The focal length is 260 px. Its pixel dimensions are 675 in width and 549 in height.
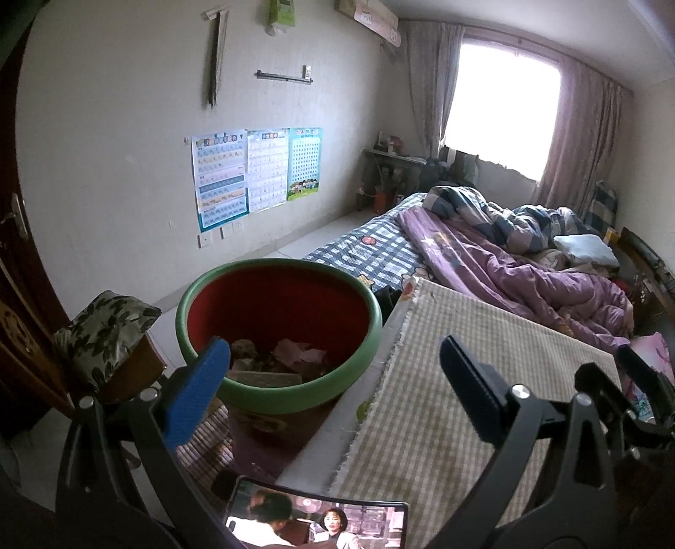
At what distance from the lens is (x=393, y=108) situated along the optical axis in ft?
8.31

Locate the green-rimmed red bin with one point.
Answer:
[279, 334]

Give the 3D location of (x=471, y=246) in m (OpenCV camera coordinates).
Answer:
(0.724, -0.099, 1.246)

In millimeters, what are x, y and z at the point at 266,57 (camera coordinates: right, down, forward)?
(-427, -1289, 1188)

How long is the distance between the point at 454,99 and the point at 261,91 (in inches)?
80.52

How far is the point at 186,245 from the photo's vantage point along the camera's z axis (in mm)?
1330

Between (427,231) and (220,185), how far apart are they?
1.23m

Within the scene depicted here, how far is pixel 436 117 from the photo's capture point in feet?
7.35

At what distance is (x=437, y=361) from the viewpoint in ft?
1.02

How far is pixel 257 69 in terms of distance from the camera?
46.93 inches

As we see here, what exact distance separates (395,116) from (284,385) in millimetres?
3029

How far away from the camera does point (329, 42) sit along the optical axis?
4.925 feet

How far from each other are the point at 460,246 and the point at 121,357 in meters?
1.53

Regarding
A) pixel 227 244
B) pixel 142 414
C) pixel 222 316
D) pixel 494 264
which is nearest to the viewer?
pixel 142 414

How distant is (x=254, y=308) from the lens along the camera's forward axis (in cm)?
39.5

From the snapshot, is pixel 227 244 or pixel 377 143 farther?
pixel 377 143

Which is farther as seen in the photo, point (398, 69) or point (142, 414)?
point (398, 69)

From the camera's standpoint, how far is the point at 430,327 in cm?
36.5

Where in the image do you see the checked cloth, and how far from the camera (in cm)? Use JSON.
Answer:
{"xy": [415, 394], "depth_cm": 26.7}

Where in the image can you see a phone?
(321, 524)
